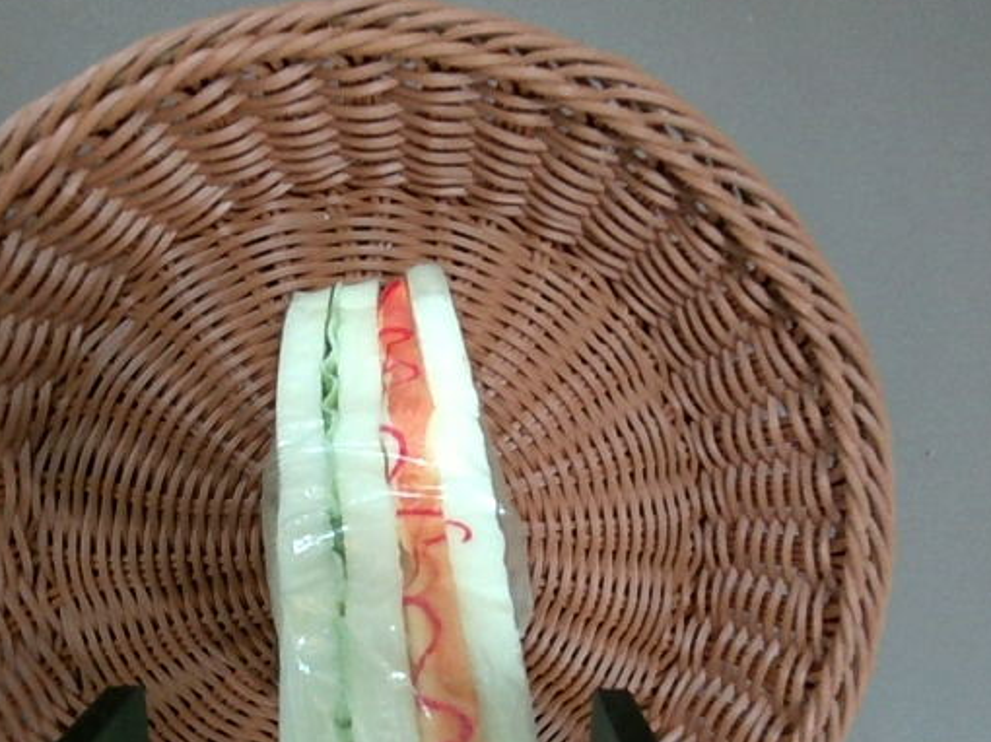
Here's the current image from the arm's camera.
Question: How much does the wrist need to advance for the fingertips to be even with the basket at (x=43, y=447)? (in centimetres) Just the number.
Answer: 8.4

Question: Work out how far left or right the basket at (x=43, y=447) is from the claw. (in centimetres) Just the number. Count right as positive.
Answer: -11.1

